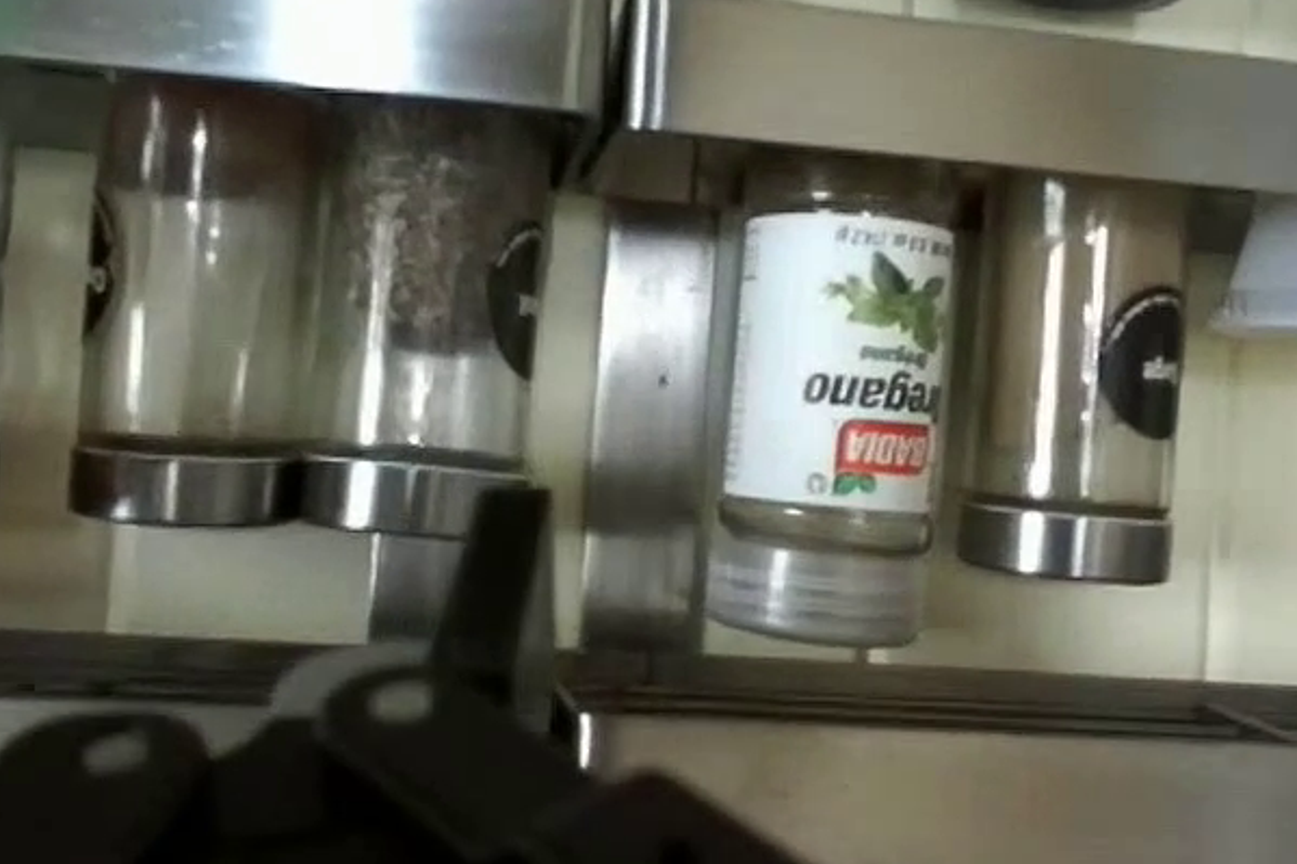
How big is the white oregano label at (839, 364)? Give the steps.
Actual span ≈ 5.7 cm
Edges: (827, 504), (853, 215)
Span in pixels = sqrt((853 - 827)^2 + (504 - 215)^2) = 290 px
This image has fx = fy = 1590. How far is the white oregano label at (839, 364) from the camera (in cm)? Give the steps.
Distance from the camera = focal length * actual span / span in pixels = 1590 * 5.7 / 290 = 31.3 cm
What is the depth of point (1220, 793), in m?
0.280
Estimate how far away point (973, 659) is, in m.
0.360
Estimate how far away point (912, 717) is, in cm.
28.5
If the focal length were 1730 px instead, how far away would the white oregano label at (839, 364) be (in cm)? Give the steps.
Distance from the camera = focal length * actual span / span in pixels = 1730 * 5.7 / 290 = 34.0 cm
